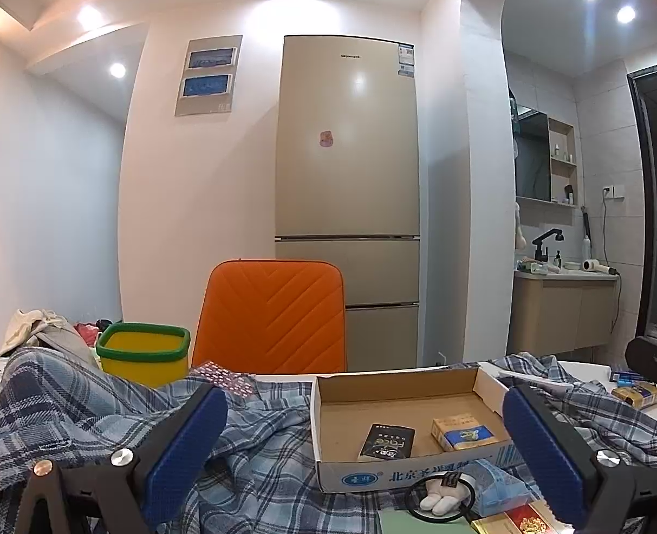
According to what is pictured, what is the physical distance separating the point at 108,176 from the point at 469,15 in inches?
137.97

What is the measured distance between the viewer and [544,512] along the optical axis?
16.1 centimetres

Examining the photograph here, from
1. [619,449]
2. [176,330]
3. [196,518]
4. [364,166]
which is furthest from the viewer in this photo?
[364,166]

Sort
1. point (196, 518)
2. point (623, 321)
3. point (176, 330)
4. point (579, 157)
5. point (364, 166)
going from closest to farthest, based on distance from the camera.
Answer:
point (196, 518)
point (176, 330)
point (364, 166)
point (623, 321)
point (579, 157)

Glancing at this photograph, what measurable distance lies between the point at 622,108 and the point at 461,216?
5.015ft

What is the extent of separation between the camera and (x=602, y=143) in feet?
5.139

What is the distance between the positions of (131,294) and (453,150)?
1.816m

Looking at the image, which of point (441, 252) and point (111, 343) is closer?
point (111, 343)

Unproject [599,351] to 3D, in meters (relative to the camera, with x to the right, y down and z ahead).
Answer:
(1.775, 0.537, 1.606)

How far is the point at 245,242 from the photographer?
165.1cm

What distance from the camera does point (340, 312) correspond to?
0.702m

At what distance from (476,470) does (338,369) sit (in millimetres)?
461

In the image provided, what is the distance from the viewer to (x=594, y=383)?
13.88 inches

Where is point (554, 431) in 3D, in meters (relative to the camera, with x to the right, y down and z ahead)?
(0.060, 0.044, 0.066)

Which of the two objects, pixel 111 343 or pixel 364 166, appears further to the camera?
pixel 364 166

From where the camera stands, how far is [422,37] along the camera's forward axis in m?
1.641

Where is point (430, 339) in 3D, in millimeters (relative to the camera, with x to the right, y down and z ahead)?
(547, 392, 1708)

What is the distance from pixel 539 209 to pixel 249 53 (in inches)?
77.71

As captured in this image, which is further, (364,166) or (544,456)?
(364,166)

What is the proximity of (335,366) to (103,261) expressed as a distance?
3.265 meters

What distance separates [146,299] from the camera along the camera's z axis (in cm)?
162.3

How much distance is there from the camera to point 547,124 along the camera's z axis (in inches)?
65.40

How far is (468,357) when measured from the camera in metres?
1.339
